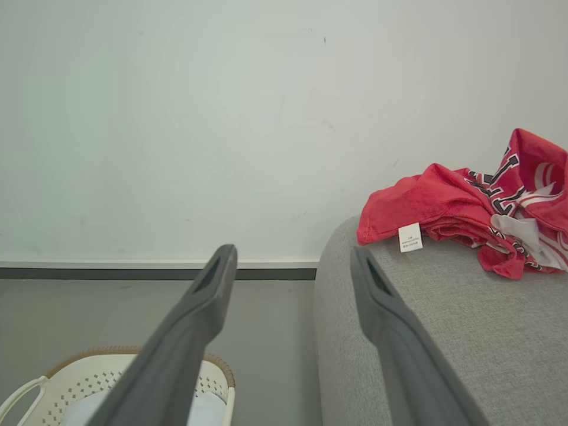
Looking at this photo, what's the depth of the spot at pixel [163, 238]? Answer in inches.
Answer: 31.0 inches
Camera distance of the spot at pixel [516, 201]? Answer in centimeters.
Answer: 28.9 centimeters
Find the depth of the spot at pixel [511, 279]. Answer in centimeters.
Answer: 27.8 centimeters
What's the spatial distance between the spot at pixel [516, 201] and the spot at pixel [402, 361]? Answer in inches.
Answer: 12.4 inches
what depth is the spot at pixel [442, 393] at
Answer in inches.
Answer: 2.1 inches
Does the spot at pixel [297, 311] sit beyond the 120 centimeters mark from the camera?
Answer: no
